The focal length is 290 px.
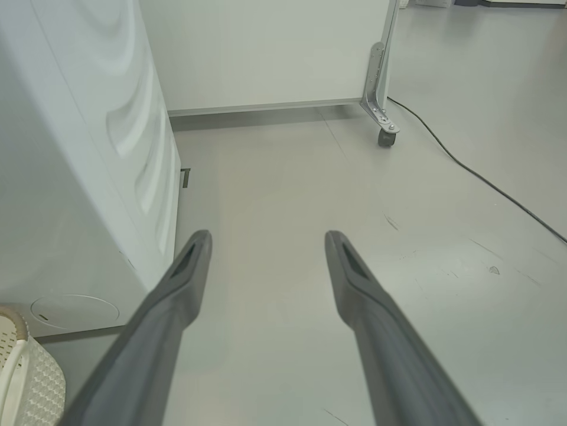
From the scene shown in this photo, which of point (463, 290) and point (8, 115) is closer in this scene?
point (8, 115)

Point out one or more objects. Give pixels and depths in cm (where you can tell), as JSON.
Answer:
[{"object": "big white front-loading washing machine", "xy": [26, 178], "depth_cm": 20.7}, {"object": "thin black cable", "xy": [502, 193]}]

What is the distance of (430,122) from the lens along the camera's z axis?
925mm

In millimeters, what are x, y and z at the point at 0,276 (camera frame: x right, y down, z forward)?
(-297, 67, 273)

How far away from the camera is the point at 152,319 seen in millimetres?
63

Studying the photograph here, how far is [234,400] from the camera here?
367 millimetres

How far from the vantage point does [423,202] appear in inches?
26.32

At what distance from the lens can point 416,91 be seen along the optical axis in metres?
1.086

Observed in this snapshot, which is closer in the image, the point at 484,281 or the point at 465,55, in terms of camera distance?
the point at 484,281

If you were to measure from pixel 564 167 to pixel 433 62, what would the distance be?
77.2 centimetres

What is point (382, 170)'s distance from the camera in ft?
2.453

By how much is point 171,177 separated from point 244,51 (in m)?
0.383

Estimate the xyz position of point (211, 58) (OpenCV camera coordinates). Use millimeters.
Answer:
(-179, -387, 709)

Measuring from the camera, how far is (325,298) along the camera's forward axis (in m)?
0.484

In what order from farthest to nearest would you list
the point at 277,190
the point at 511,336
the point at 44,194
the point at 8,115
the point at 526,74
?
the point at 526,74, the point at 277,190, the point at 511,336, the point at 44,194, the point at 8,115

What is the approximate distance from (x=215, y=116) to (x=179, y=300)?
923mm

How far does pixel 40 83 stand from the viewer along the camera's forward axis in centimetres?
17.7

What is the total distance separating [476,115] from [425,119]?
0.180 metres
